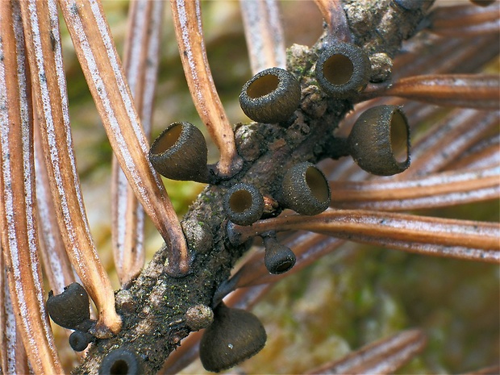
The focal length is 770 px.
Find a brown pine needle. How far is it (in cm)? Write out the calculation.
Location: (49, 227)
Opposite edges: (35, 122), (60, 293)
Size in the image = sqrt((60 - 35)^2 + (293 - 122)^2) = 173 px
True size ≈ 1.1 cm
Distance from the camera = focal length * true size / size in the image = 770 * 1.1 / 173 = 4.9 cm
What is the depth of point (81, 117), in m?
0.06
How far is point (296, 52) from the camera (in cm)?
4.6
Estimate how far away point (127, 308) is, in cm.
4.3
